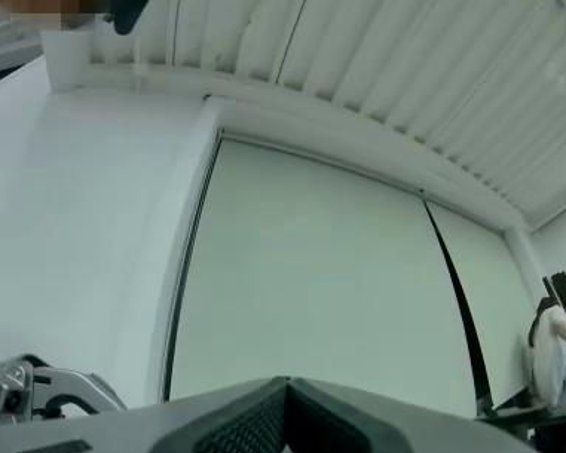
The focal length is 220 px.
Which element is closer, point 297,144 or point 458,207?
point 297,144

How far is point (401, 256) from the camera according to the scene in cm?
129.9

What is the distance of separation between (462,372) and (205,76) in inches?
95.25

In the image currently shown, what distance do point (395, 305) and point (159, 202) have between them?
1182mm

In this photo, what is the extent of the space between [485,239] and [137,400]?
3045mm

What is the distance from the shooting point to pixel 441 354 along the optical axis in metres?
0.97

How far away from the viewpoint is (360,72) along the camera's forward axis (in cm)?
141.0

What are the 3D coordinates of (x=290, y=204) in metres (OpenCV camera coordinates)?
(0.040, -0.120, 1.208)

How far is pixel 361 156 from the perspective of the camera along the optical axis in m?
1.60

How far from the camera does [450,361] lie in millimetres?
966

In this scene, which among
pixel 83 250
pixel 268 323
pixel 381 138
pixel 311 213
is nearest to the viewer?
pixel 83 250

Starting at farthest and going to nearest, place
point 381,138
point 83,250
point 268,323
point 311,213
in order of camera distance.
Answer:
point 381,138 → point 311,213 → point 268,323 → point 83,250

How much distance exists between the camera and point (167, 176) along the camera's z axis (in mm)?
838

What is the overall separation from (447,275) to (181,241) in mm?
1707

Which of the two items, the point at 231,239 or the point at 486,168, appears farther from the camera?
the point at 486,168

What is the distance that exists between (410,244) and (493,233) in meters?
1.93

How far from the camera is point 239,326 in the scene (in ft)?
2.37

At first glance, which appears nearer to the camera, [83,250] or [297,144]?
[83,250]

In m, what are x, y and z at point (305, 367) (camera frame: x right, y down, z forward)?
(0.080, 0.500, 0.698)

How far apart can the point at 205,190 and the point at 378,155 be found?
1.25m

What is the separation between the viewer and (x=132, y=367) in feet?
1.32

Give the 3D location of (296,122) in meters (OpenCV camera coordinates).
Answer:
(0.084, -0.670, 1.402)

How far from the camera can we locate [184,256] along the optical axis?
0.81 meters
